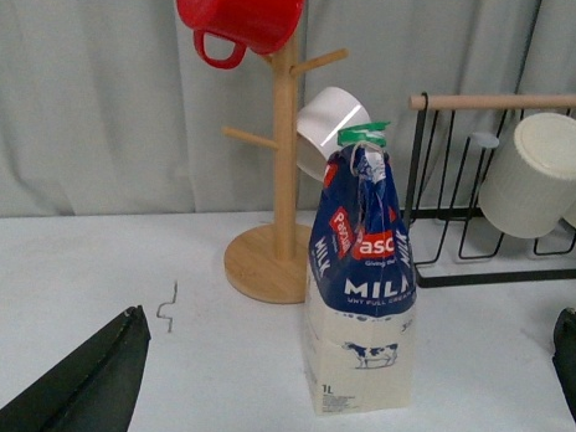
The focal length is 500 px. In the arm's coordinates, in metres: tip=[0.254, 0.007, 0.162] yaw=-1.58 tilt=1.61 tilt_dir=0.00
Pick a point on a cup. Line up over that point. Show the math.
Cup: at (549, 159)
Spot straight below the gripper: below the image
Error right in the image ~ 0.206 m
Error up in the image ~ 0.305 m
Image right, in the arm's axes = (cos(yaw), sin(yaw)) = (cos(-1.58), sin(-1.58)) = (-0.009, -1.000)
Image up, in the arm's axes = (-sin(yaw), cos(yaw)) = (1.000, -0.009)
Move = error right * image right + error up * image up = 0.206 * (-0.009, -1.000) + 0.305 * (1.000, -0.009) = (0.303, -0.209) m
New position = tip + move = (0.254, 0.007) + (0.303, -0.209) = (0.557, -0.202) m
Distance to move = sqrt(0.303**2 + (-0.209)**2) = 0.368 m
Lined up before the move (within 0.02 m)? 0.368 >= 0.02, so no
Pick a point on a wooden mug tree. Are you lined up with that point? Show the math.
Wooden mug tree: at (267, 256)
Spot straight below the gripper: below the image
Error right in the image ~ -0.031 m
Error up in the image ~ 0.357 m
Image right, in the arm's axes = (cos(yaw), sin(yaw)) = (cos(-1.58), sin(-1.58)) = (-0.009, -1.000)
Image up, in the arm's axes = (-sin(yaw), cos(yaw)) = (1.000, -0.009)
Move = error right * image right + error up * image up = -0.031 * (-0.009, -1.000) + 0.357 * (1.000, -0.009) = (0.357, 0.028) m
New position = tip + move = (0.254, 0.007) + (0.357, 0.028) = (0.611, 0.035) m
Distance to move = sqrt(0.357**2 + 0.028**2) = 0.358 m
Lined up (within 0.02 m)? 0.358 >= 0.02, so no
